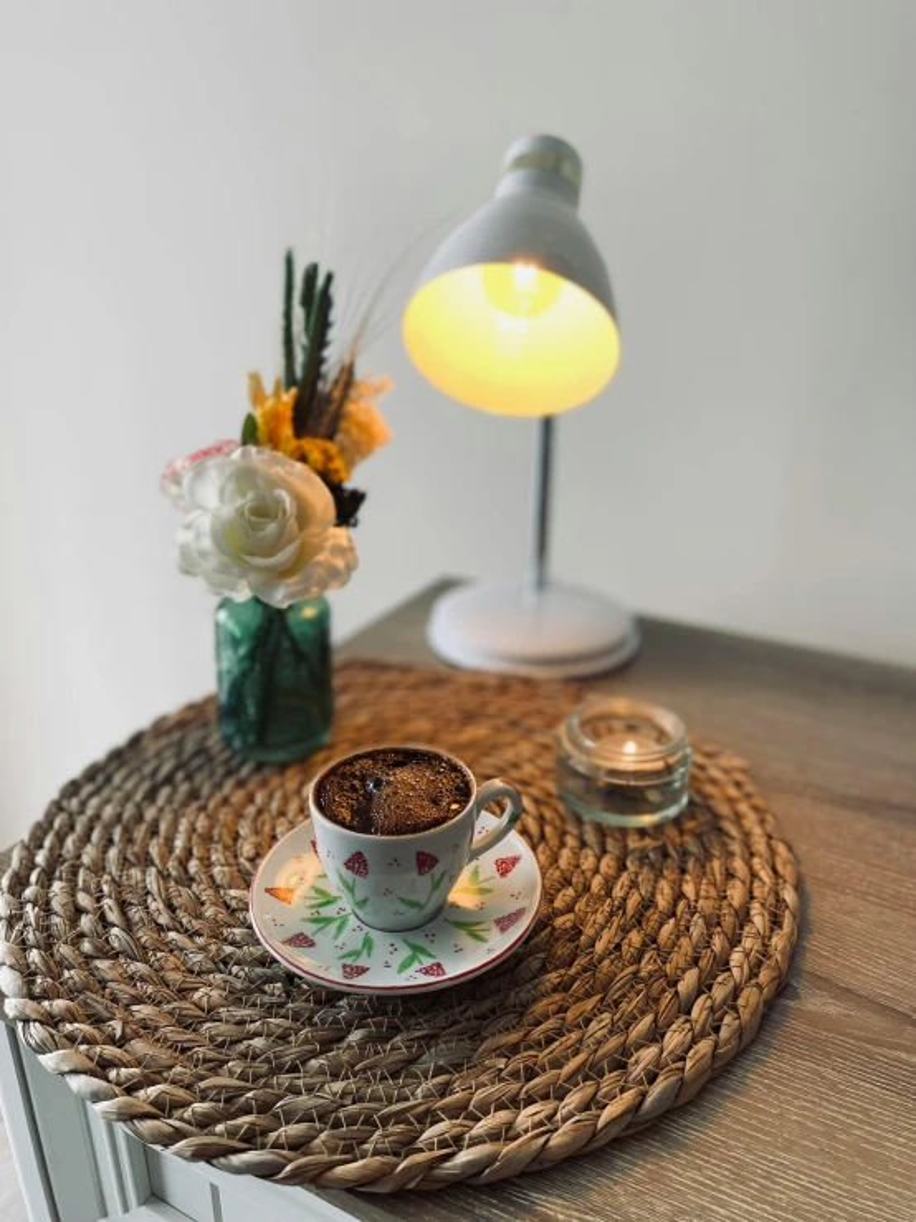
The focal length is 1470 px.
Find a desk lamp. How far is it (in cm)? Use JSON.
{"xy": [523, 364], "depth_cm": 83.0}
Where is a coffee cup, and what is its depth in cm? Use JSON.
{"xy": [407, 857], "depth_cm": 60.8}
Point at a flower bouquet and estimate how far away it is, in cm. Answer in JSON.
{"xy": [281, 531], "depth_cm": 67.2}
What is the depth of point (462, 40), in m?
0.932
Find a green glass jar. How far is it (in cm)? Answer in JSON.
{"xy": [273, 678], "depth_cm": 76.9}
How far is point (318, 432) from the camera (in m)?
0.731
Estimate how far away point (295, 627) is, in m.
0.772
